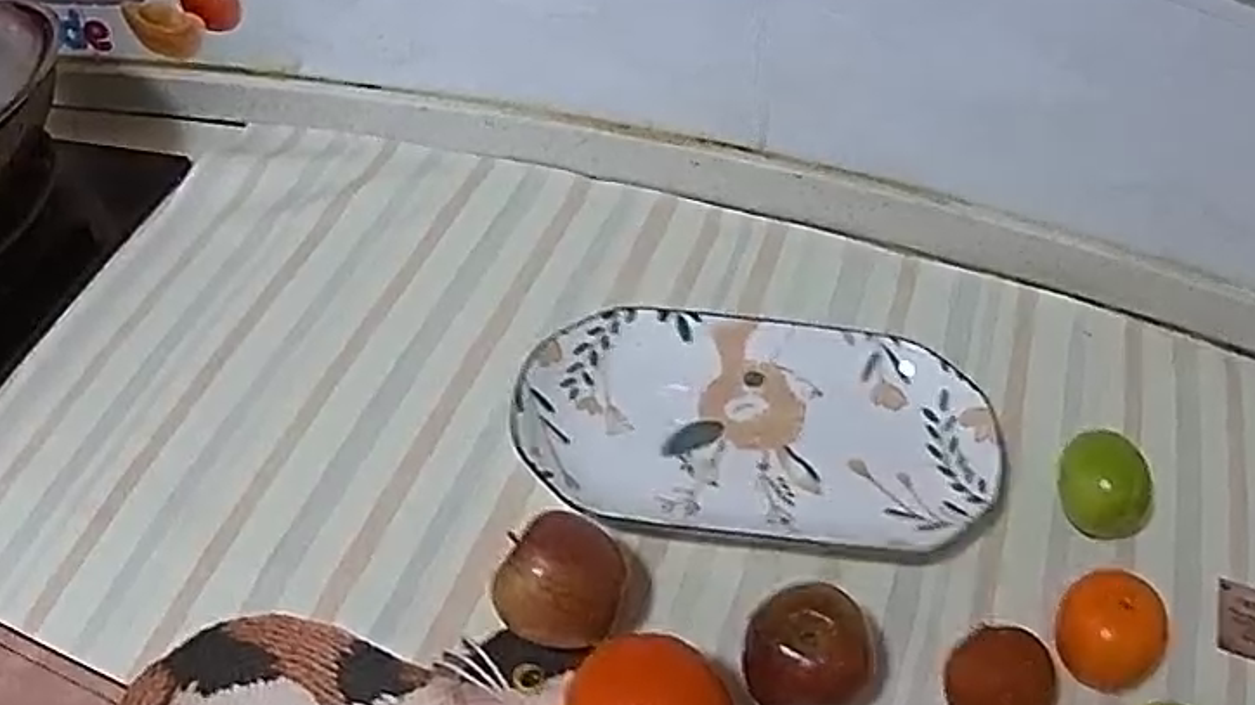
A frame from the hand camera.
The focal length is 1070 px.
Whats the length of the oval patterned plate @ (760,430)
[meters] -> 0.285 meters
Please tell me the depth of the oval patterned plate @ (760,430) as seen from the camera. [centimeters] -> 60.6 centimeters
